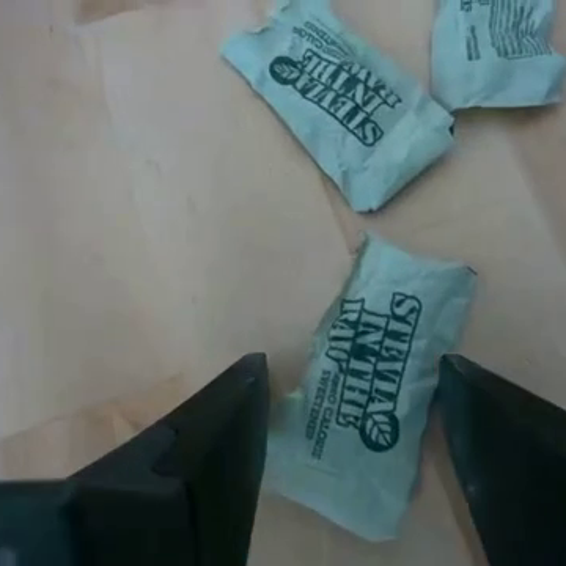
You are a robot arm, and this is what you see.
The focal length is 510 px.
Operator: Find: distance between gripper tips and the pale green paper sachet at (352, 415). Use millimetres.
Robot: ~9 millimetres
